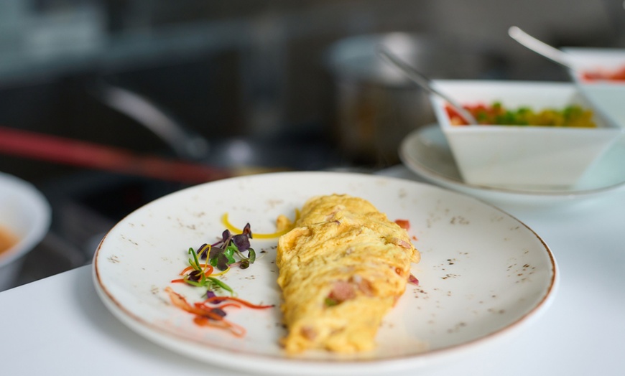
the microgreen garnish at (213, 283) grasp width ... 2.3 in
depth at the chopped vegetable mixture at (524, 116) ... 30.2 in
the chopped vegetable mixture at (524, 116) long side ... 4.4 in
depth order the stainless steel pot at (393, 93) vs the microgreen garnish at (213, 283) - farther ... the stainless steel pot
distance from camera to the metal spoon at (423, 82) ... 30.1 in
